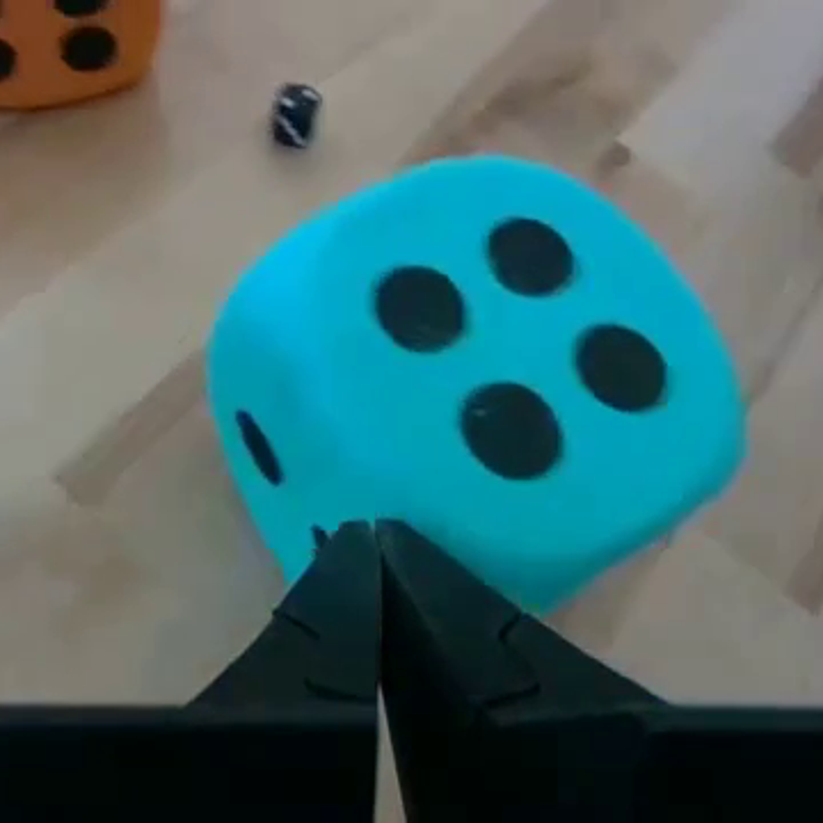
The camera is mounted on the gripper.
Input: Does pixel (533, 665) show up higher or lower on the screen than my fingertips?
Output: lower
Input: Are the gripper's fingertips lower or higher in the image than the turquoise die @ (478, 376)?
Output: lower
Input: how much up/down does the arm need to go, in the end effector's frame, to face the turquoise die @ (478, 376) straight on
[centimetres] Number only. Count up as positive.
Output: 2.1
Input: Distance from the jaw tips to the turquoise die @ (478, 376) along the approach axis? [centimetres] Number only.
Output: 1.8
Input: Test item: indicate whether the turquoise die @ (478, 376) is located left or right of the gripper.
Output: right
